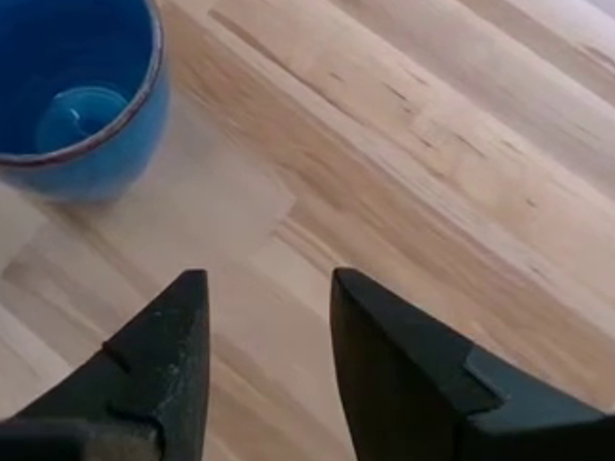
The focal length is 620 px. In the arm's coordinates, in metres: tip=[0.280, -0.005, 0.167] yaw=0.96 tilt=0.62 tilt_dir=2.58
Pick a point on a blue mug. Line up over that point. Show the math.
Blue mug: at (37, 46)
Going straight down, the gripper lands at: (258, 333)
Offset right in the image ≈ -0.094 m
Offset up in the image ≈ 0.119 m
Image right, in the arm's axes = (cos(yaw), sin(yaw)) = (cos(0.96), sin(0.96)) = (0.574, 0.819)
Image up, in the arm's axes = (-sin(yaw), cos(yaw)) = (-0.819, 0.574)
Move = offset right × image right + offset up × image up = -0.094 × (0.574, 0.819) + 0.119 × (-0.819, 0.574) = (-0.151, -0.009) m
Goal = tip + move = (0.280, -0.005) + (-0.151, -0.009) = (0.129, -0.014) m
Length of the move = √((-0.151)² + (-0.009)²) = 0.151 m
Lined up before the move (within 0.02 m)? 0.151 ≥ 0.02, so no
